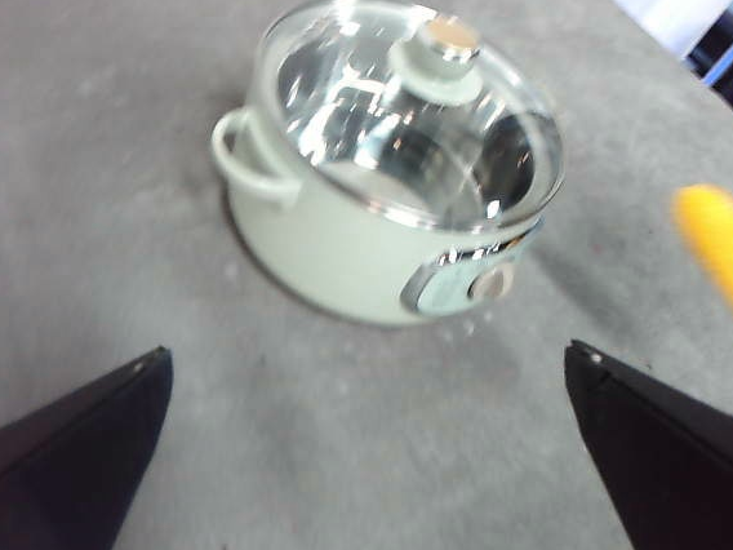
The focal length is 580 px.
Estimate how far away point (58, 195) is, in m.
0.449
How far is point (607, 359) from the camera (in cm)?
11.9
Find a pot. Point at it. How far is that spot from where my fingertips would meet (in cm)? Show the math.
Where the fingertips would meet: at (369, 363), depth ≈ 13.3 cm
Pot: at (373, 244), depth ≈ 36.8 cm
Ahead = object depth − fingertip depth = 36.8 − 13.3 = 23.5 cm
Right of the fingertips ≈ 0.3 cm
Down from the fingertips ≈ -2.7 cm
Total distance = √(ahead² + right² + down²) = √(23.5² + 0.3² + (-2.7)²) = 23.7 cm
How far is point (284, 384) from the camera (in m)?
0.414
